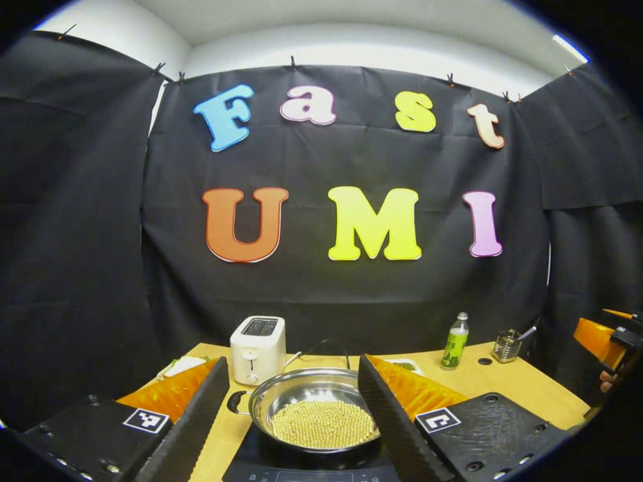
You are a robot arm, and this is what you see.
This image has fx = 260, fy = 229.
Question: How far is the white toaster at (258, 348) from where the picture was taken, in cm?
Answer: The depth is 52.0 cm.

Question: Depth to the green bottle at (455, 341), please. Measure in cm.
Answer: Its depth is about 58.0 cm.

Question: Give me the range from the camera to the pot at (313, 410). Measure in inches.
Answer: Approximately 15.2 in.

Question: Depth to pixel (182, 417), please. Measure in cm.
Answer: 6.3 cm.

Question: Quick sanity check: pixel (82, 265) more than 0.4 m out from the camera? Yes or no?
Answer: Yes

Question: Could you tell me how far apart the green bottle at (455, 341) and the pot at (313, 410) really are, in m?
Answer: It's about 0.438 m.

